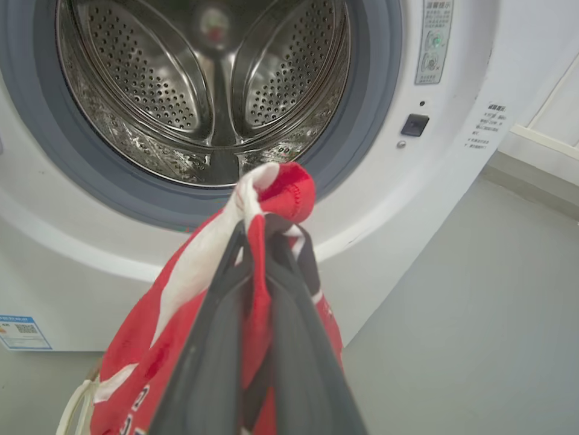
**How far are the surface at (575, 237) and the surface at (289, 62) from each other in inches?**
52.1 in or so.

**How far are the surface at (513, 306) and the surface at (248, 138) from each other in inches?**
33.2 in or so.

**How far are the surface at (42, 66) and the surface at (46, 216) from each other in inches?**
6.5 in or so.

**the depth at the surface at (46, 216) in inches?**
Around 12.2 in.

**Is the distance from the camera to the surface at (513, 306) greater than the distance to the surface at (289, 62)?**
yep

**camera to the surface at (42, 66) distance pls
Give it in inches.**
I'd estimate 9.0 in.

